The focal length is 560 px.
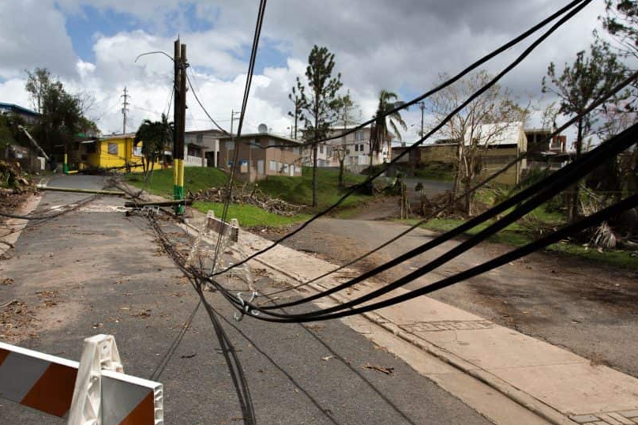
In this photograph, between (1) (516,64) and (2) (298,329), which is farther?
(2) (298,329)

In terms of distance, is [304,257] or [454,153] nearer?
[304,257]

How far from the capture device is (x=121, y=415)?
192 centimetres

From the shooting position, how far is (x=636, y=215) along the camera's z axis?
16.7 metres

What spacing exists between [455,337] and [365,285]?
10.8ft

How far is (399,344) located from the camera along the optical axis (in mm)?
6395

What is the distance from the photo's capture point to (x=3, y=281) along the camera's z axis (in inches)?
309

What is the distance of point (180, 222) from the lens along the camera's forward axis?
14.0m

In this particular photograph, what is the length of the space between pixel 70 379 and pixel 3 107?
79.1 metres

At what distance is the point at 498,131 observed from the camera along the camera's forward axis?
3553 cm

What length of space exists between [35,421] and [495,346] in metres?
4.89

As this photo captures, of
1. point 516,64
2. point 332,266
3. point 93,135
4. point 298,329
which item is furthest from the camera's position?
point 93,135

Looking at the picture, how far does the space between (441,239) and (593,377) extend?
14.3ft

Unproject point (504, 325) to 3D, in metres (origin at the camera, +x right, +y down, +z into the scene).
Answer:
(2.45, 1.54, 7.67)

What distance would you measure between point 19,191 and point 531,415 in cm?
2299

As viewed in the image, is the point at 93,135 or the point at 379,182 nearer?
the point at 379,182

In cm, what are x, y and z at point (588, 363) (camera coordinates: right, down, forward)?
(279, 160, 603)

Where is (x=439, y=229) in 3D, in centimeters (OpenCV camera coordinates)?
(463, 76, 2256)

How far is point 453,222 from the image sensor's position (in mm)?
27471

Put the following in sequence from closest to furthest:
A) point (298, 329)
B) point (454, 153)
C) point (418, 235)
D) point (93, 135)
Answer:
point (298, 329), point (418, 235), point (454, 153), point (93, 135)

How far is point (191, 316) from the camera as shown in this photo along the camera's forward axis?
6.74 m

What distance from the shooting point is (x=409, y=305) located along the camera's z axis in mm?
8261

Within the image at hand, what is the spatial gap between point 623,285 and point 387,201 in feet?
99.0
